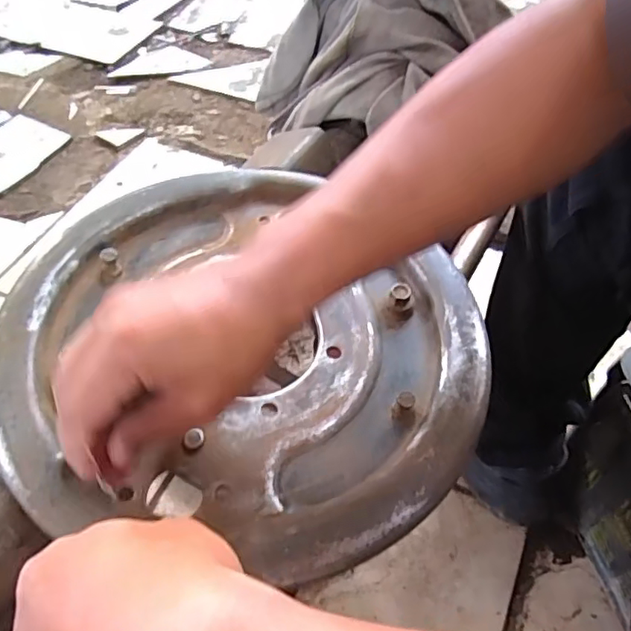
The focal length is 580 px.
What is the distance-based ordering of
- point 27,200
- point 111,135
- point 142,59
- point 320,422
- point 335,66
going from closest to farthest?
1. point 320,422
2. point 335,66
3. point 27,200
4. point 111,135
5. point 142,59

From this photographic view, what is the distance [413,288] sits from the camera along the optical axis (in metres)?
0.402

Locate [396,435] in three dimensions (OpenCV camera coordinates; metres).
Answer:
(0.048, 0.072, 0.343)

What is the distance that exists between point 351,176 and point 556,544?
0.536 metres

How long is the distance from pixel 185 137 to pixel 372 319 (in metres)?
0.799

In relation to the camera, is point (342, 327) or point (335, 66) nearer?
point (342, 327)

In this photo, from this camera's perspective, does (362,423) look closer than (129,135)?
Yes

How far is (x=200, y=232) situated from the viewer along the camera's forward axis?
0.430 meters

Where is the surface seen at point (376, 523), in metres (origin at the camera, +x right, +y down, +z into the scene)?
(0.031, 0.106, 0.293)

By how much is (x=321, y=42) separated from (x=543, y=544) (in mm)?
571

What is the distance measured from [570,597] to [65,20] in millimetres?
1409

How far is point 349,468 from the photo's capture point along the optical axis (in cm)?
32.9

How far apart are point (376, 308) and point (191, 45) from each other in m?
1.063

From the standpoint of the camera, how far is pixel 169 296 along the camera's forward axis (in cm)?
27.6

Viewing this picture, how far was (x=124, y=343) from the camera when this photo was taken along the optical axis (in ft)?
0.820

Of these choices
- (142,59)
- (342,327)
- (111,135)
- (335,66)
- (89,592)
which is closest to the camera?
(89,592)

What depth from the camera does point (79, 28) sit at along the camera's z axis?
1256 mm

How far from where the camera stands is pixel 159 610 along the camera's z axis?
0.526ft

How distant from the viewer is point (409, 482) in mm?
310

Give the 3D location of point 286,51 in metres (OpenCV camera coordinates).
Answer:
(-0.028, -0.255, 0.576)

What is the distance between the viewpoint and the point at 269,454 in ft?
1.076

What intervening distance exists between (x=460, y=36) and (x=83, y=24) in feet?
3.440

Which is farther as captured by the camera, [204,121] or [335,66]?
[204,121]
